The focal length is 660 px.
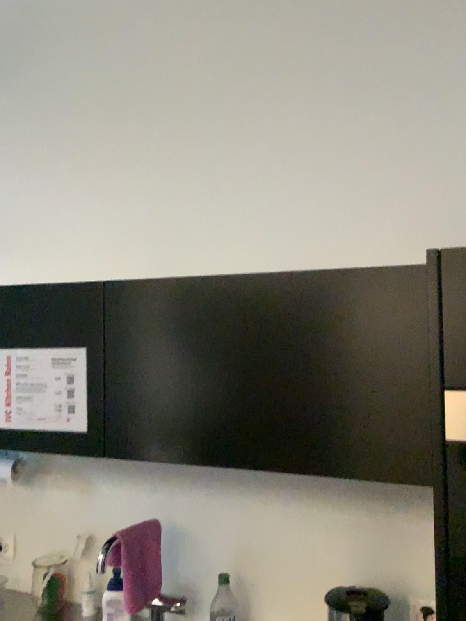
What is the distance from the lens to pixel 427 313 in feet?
3.53

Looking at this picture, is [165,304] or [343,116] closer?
[165,304]

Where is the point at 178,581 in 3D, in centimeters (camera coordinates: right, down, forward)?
(-16, 79, 193)

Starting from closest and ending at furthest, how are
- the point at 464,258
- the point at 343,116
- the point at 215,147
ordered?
1. the point at 464,258
2. the point at 343,116
3. the point at 215,147

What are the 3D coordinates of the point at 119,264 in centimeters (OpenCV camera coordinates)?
(-35, -14, 203)

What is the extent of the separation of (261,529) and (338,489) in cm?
27

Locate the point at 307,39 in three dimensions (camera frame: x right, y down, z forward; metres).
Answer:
(0.21, -0.75, 1.80)

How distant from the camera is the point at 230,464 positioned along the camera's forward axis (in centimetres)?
151

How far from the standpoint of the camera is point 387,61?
1.71 meters

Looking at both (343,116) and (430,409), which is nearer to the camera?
(430,409)

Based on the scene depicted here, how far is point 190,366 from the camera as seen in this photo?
60.9 inches

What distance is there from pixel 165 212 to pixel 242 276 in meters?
0.56

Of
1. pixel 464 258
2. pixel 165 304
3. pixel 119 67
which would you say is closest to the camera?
pixel 464 258

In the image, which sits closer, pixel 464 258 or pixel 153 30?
pixel 464 258

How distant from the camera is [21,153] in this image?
2227 mm

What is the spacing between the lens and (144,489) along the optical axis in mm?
2010

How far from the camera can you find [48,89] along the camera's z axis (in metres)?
2.18

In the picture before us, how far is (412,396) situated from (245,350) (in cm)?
38

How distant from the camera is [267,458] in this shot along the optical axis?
1464 millimetres

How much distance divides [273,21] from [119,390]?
3.66ft

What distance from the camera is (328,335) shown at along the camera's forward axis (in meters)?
1.41

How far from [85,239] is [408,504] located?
1239 millimetres

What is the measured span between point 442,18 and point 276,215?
0.65 meters
